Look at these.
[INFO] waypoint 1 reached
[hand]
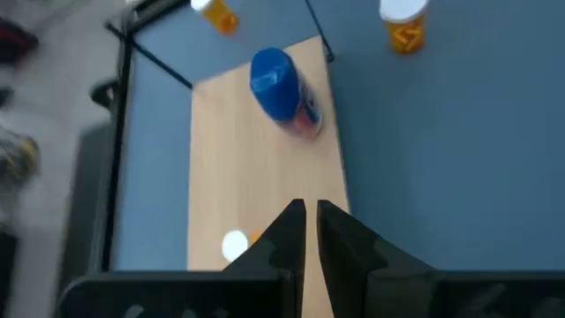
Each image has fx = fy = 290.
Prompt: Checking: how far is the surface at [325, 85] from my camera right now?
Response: 12.9in

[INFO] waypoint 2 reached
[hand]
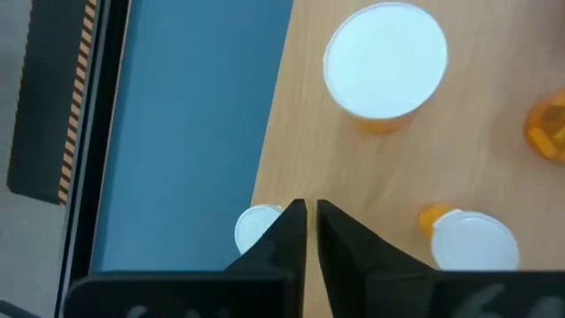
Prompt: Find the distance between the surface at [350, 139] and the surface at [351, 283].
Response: 5.1in

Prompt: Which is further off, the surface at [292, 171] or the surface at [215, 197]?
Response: the surface at [215, 197]

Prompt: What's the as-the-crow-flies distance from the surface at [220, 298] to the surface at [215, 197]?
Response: 9.8in

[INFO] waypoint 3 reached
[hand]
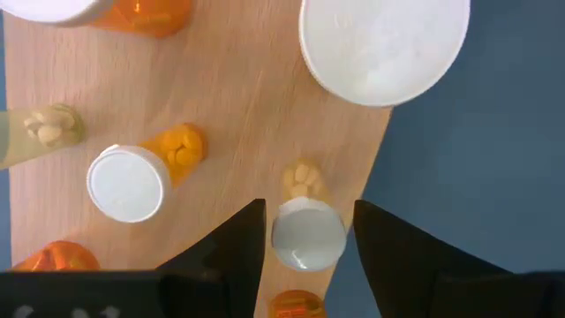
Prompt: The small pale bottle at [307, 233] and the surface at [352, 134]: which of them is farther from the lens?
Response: the surface at [352, 134]

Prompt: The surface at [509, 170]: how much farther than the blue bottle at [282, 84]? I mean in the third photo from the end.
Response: 1.7in

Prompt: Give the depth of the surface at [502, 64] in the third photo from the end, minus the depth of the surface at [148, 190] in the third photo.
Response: 8.2in

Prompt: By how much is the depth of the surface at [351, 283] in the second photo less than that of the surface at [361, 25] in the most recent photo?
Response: 1.0in

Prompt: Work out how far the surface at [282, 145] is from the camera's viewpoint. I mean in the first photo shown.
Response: 12.8in

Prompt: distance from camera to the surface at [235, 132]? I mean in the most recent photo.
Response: 6.4in

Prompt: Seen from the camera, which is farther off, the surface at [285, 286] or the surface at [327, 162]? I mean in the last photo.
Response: the surface at [285, 286]

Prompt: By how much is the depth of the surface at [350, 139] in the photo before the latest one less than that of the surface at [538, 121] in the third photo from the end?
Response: 4.1in

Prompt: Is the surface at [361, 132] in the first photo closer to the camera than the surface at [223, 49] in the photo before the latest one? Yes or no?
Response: no

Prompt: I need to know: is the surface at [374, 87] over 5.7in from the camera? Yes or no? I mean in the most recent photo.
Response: no

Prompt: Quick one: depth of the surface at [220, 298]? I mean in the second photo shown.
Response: 1.4in

